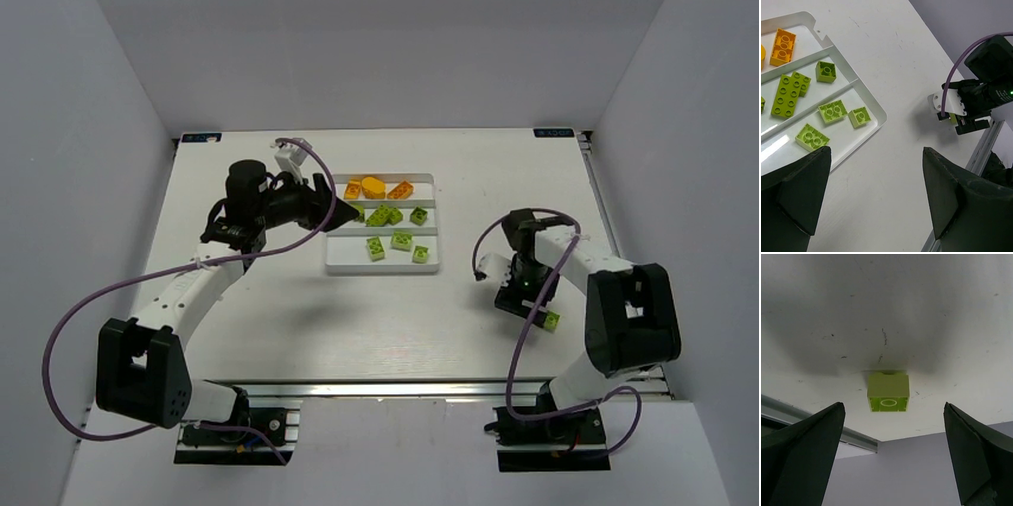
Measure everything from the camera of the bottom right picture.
Input: Do you know how wide the loose lime lego at x=888, y=392 is? Tell me briefly.
Output: About 32 mm, judging by the image.
